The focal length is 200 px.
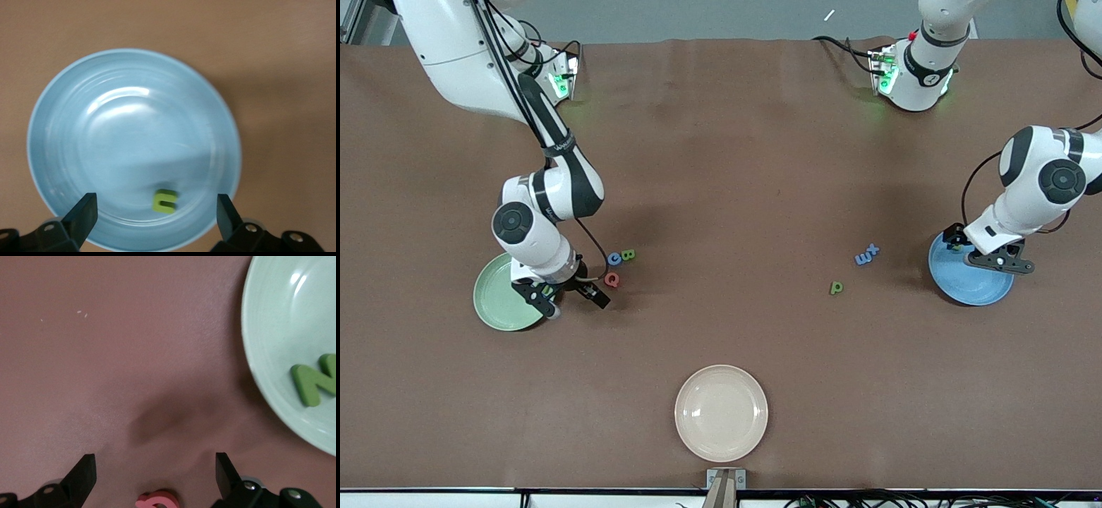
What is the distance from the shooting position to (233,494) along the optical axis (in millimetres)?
97

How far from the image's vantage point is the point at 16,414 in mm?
189

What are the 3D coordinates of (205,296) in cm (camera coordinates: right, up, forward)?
(2.8, 6.8, 15.8)

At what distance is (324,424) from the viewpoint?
0.14m

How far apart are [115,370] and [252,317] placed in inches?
4.46

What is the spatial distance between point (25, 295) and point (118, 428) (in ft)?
0.47

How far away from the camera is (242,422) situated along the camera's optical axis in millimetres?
163

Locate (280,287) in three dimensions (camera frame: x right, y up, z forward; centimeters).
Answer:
(8.0, 6.8, 14.5)

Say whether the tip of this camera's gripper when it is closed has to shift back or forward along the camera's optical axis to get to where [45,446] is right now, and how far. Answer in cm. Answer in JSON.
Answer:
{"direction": "forward", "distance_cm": 2.5}

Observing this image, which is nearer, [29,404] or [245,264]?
[245,264]

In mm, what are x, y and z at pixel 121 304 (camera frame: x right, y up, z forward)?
(-39, 64, 167)

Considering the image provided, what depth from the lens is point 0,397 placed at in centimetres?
18.9

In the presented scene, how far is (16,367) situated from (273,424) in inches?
9.00

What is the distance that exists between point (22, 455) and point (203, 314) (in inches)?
8.29

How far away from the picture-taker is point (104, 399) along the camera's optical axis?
17.7cm

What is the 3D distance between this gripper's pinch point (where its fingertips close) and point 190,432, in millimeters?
34

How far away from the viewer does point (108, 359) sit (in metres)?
0.17

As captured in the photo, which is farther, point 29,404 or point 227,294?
point 29,404

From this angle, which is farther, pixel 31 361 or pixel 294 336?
pixel 31 361

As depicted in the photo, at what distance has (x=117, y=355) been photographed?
0.562 ft

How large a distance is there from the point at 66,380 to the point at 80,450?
0.07 metres

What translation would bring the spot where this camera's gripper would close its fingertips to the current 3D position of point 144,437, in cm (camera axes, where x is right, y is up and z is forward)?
(-1.1, 1.3, 1.2)

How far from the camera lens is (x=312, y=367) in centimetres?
14.9

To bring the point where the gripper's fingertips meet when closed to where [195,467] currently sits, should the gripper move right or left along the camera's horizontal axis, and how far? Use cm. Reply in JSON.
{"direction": "right", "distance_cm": 3.3}

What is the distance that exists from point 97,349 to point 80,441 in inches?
3.31
